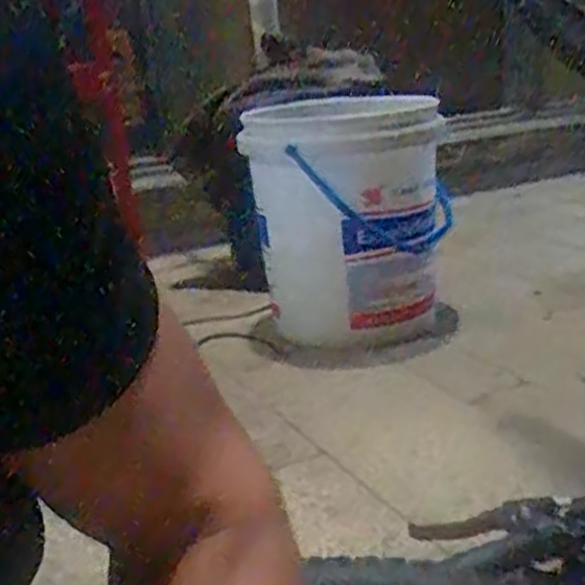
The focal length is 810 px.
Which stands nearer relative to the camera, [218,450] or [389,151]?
[218,450]

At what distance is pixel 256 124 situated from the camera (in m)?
1.15

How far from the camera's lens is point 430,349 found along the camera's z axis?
1.12 m

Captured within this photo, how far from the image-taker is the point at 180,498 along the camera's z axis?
304mm

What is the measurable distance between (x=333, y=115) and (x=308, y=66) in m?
0.27

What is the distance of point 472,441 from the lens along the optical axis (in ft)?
2.87

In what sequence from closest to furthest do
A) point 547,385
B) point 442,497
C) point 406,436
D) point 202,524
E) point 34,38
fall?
1. point 202,524
2. point 34,38
3. point 442,497
4. point 406,436
5. point 547,385

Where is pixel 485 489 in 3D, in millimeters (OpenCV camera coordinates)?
(191, 195, 786)

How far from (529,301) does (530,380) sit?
235mm

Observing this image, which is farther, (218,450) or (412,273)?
(412,273)

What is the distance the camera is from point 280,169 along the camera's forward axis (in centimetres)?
111.9

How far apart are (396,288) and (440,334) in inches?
3.72

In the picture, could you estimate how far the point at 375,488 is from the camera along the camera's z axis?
0.82 metres

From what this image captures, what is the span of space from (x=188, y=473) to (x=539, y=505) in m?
0.45

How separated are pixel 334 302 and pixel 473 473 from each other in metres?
0.39

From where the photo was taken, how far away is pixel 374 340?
1.15 meters

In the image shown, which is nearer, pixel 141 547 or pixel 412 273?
pixel 141 547

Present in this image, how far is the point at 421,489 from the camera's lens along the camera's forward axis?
0.80 m

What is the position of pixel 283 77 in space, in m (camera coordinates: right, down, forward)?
(-0.015, -0.367, 1.392)

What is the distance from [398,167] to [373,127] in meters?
0.07

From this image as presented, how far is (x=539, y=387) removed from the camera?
102.3cm

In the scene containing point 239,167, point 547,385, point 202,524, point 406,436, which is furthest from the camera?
point 239,167

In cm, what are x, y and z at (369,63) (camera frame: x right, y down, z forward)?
(14.0, -41.7, 147.8)
